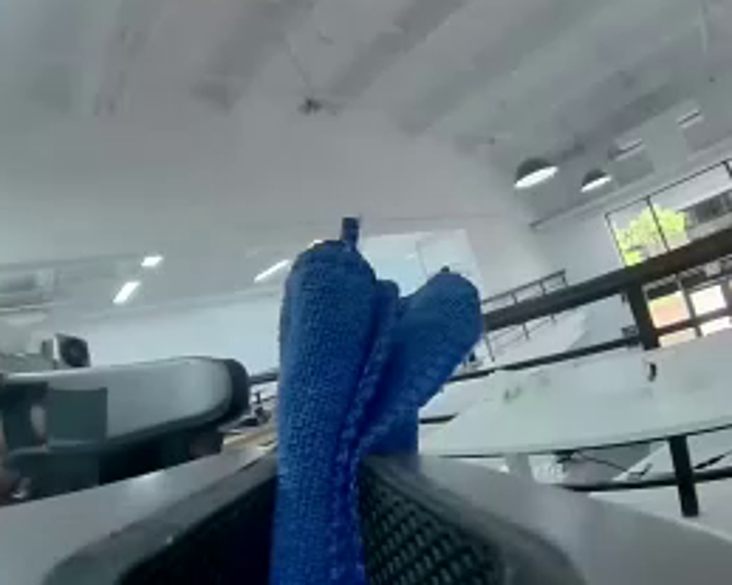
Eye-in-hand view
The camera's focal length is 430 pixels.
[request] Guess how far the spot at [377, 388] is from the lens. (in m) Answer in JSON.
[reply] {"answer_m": 0.11}
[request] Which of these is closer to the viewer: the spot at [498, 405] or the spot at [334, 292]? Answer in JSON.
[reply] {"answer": "spot at [334, 292]"}
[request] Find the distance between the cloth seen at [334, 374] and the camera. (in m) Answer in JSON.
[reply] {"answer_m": 0.10}
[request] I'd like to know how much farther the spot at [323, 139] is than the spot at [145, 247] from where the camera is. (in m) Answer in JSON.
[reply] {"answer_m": 1.46}
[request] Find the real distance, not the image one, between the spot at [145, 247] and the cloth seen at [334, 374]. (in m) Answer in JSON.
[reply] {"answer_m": 3.83}
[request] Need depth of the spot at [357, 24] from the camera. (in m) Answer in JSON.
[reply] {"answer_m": 3.69}
